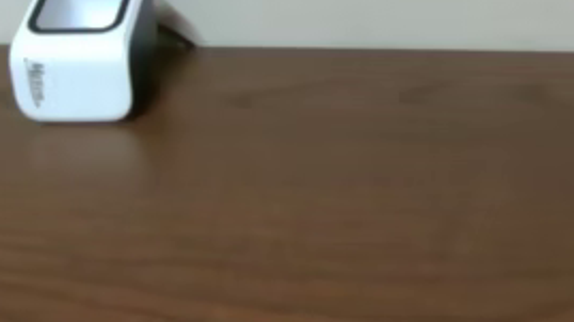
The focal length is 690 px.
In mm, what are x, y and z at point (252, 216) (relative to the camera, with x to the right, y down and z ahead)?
(-20, 33, 417)

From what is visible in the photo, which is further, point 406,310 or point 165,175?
point 165,175

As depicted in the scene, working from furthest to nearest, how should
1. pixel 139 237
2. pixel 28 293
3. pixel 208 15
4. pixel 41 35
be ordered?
pixel 208 15 → pixel 41 35 → pixel 139 237 → pixel 28 293

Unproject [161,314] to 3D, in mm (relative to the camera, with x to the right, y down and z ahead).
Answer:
(-62, 77, 352)

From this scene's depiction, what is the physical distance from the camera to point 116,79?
49.5 centimetres

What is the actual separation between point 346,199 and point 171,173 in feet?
0.391

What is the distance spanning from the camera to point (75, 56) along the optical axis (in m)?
0.487

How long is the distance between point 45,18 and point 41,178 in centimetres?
13.2

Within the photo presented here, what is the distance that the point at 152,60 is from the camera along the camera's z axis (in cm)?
59.2

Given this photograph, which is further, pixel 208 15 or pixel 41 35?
pixel 208 15

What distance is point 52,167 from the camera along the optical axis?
480mm

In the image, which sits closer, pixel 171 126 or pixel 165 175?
pixel 165 175

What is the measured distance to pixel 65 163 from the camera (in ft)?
1.579

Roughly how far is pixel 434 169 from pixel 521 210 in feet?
0.213

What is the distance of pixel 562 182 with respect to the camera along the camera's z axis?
42.6 cm

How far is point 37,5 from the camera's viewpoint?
1.722 ft

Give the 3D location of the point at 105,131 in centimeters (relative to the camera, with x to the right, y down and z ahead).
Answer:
(-13.2, -2.2, 51.6)

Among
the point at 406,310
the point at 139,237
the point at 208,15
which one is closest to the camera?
the point at 406,310

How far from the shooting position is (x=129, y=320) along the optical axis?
0.350 meters

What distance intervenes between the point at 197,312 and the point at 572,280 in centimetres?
19.3

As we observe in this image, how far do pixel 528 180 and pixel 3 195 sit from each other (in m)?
0.336

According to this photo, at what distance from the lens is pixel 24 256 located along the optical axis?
0.398 meters

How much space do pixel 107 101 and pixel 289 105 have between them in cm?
13.4
